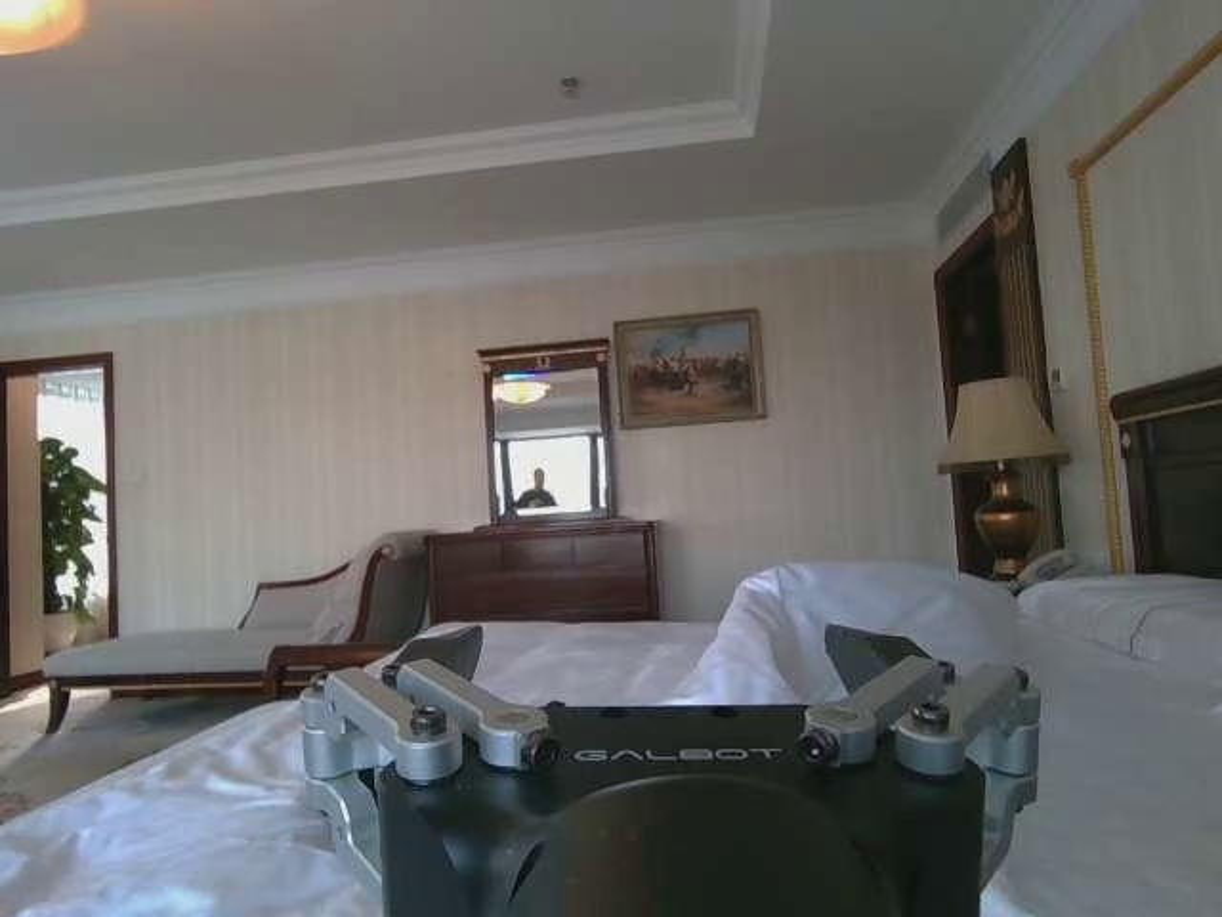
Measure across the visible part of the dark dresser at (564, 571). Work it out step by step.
Real span: about 110.5 cm
Edges: (431, 575), (656, 569)
Apparent span = sqrt((656 - 431)^2 + (575 - 569)^2) = 225 px
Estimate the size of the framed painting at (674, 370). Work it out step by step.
Real span: about 75.6 cm
Edges: (619, 374), (759, 364)
Apparent span = sqrt((759 - 619)^2 + (374 - 364)^2) = 140 px
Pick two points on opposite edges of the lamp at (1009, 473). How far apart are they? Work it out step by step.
Real span: about 56.9 cm
Edges: (965, 384), (1038, 531)
Apparent span = sqrt((1038 - 965)^2 + (531 - 384)^2) = 164 px
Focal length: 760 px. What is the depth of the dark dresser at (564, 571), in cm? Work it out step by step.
Distance from the camera = focal length * real span / apparent span = 760 * 110.5 / 225 = 373.2 cm
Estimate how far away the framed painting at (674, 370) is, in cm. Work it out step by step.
Distance from the camera = focal length * real span / apparent span = 760 * 75.6 / 140 = 410.4 cm
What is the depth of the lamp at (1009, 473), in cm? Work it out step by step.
Distance from the camera = focal length * real span / apparent span = 760 * 56.9 / 164 = 263.7 cm
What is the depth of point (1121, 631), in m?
1.543
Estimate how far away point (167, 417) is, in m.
4.396
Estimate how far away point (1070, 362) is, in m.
2.560
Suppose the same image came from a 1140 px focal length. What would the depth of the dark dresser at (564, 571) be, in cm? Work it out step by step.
Distance from the camera = focal length * real span / apparent span = 1140 * 110.5 / 225 = 559.9 cm
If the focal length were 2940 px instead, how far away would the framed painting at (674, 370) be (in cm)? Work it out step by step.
Distance from the camera = focal length * real span / apparent span = 2940 * 75.6 / 140 = 1587.6 cm
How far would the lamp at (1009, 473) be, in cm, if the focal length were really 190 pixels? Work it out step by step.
Distance from the camera = focal length * real span / apparent span = 190 * 56.9 / 164 = 65.9 cm
